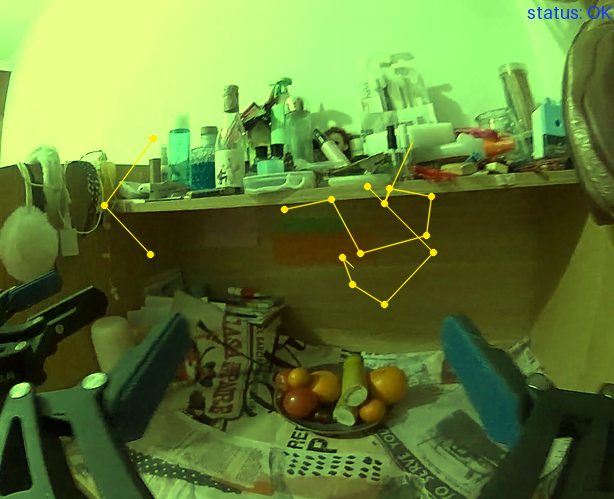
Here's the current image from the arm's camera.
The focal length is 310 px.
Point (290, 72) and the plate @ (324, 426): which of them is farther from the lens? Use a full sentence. Of point (290, 72) and the plate @ (324, 426), the more remote from the camera is point (290, 72).
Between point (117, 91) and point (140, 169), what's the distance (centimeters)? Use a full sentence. The direct distance between point (117, 91) and point (140, 169) works out to 41.5 cm.
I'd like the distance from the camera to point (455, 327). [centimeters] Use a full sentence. The photo places point (455, 327) at a depth of 10.1 cm.
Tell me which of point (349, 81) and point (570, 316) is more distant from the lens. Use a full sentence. Of the two, point (349, 81) and point (570, 316), the farther is point (349, 81).
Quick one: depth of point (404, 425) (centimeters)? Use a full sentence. Point (404, 425) is at a depth of 37.6 cm.
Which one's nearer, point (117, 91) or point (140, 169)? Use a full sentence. For point (117, 91) versus point (140, 169), closer to the camera is point (140, 169).
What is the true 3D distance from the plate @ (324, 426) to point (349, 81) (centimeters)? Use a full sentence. Taking depth into account, the plate @ (324, 426) and point (349, 81) are 58.4 cm apart.
